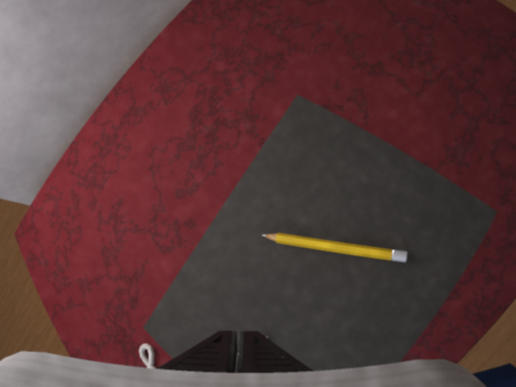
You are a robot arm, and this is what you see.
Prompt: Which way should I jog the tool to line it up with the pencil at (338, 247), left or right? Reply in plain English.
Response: I'd say right.

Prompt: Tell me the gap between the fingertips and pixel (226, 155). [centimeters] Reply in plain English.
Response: 30.3 cm.

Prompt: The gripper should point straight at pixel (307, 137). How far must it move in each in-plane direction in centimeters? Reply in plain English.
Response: Needs 6.2 cm right and 9.8 cm up to point at pixel (307, 137).

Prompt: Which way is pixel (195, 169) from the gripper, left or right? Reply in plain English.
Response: That's left.

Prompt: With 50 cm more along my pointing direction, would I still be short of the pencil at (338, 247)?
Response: No.

